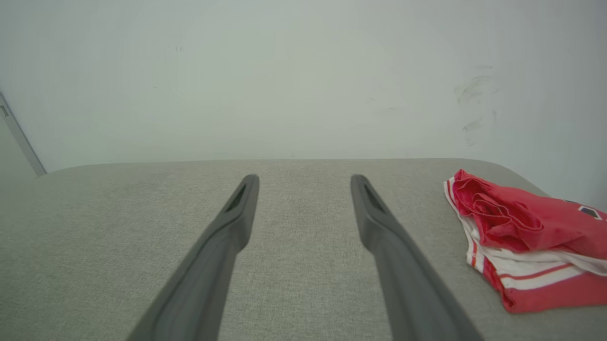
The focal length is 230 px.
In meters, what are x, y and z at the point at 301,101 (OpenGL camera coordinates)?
(-0.002, 0.175, -0.612)

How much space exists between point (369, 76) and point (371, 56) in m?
0.04

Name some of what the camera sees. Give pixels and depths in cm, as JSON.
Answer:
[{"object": "garment", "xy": [526, 237], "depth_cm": 21.2}]

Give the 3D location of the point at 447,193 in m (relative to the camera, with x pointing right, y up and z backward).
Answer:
(0.207, -0.038, -0.328)

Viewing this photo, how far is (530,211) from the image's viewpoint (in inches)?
8.68

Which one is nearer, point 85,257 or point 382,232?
point 382,232

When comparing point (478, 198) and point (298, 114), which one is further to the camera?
point (298, 114)

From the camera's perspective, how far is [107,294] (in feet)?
0.74

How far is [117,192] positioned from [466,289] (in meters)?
0.53

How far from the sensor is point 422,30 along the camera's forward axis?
510 millimetres

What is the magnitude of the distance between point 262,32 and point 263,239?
506 mm

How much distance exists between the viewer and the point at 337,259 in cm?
24.6

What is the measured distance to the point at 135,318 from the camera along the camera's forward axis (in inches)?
8.04

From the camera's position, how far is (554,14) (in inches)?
17.97

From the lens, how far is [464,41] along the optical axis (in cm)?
50.6

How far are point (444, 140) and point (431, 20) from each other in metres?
0.29

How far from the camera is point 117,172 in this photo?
0.52 m

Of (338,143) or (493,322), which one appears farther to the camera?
(338,143)
